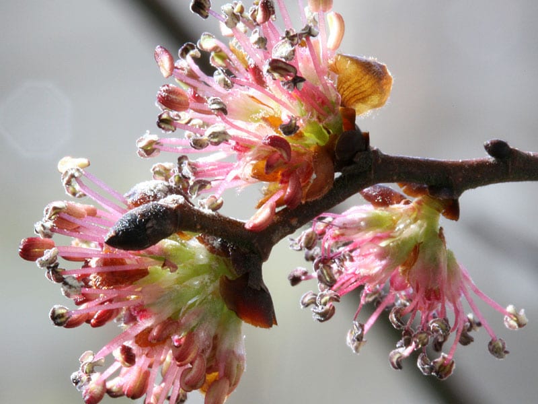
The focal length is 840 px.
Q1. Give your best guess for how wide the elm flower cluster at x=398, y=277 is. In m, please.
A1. It's about 0.010m across.

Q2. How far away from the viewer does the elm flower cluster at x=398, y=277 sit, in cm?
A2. About 4.9cm.

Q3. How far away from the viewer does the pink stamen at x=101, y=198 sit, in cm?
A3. About 4.3cm from the camera.

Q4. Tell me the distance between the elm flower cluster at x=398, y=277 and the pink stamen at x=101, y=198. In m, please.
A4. roughly 0.017m

